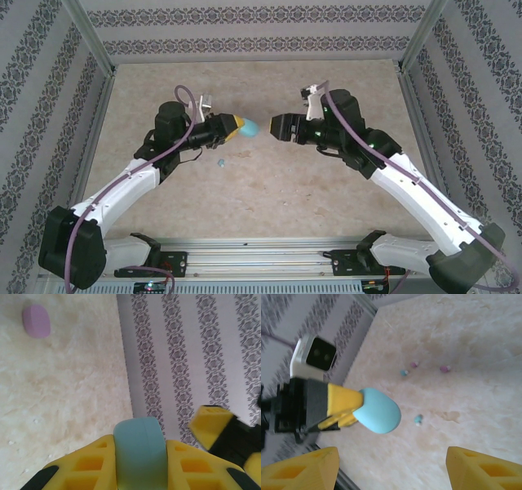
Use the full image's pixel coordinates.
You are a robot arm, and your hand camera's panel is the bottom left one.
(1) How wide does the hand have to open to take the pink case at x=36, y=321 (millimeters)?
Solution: Roughly 44 millimetres
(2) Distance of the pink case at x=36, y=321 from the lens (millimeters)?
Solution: Roughly 309 millimetres
